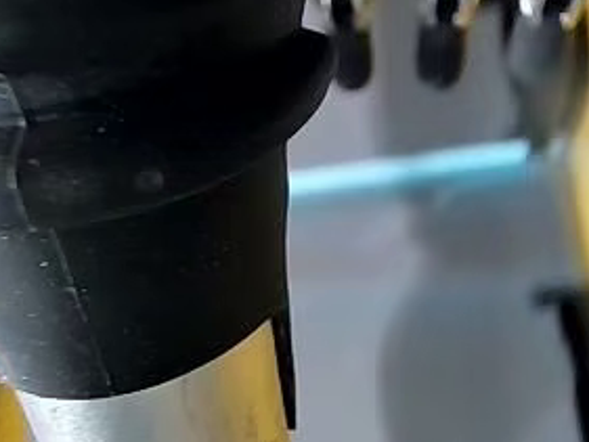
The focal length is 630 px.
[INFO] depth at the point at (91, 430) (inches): 3
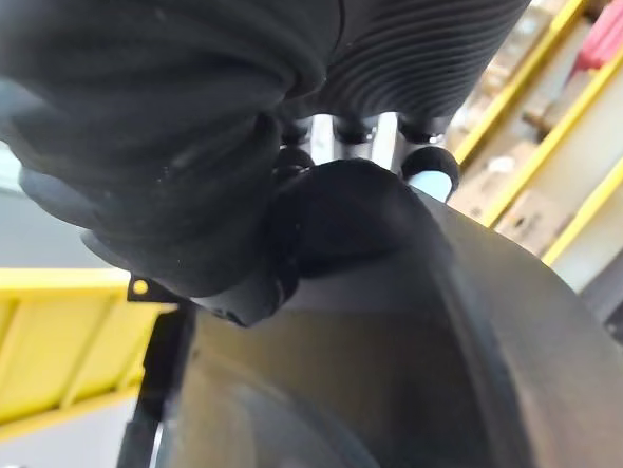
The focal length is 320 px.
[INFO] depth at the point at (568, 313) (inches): 3
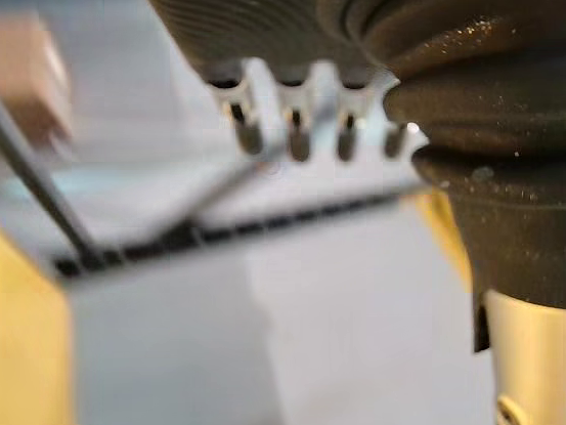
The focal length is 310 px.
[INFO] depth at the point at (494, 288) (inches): 3
